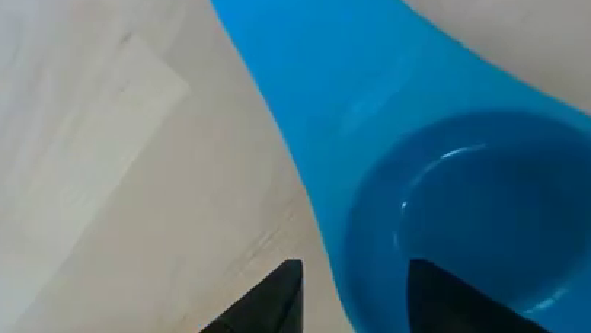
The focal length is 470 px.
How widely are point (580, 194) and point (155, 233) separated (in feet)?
0.417

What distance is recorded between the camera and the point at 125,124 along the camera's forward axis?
156 millimetres

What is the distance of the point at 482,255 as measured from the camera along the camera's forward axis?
0.410 feet

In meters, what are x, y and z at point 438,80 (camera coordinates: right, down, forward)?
(0.038, -0.022, 0.124)

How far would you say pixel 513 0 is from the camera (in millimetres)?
117

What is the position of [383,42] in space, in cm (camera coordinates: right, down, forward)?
(2.4, -3.3, 12.8)

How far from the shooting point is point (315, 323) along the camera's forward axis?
14.4 centimetres

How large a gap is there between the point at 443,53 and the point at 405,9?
15mm

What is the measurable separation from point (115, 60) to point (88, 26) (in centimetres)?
1.4

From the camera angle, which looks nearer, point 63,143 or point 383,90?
point 383,90

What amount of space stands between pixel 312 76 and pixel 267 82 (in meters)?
0.014

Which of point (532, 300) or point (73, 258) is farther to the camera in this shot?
point (73, 258)

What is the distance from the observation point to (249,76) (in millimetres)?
141

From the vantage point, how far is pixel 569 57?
0.377 feet

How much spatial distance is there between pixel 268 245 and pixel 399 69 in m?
0.065

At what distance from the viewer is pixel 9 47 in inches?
6.54

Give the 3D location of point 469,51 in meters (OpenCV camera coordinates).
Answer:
(0.045, -0.029, 0.121)

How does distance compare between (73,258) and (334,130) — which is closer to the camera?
(334,130)

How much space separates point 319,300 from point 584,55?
3.84 inches

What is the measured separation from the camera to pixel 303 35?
0.134 meters

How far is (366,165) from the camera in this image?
0.132 m
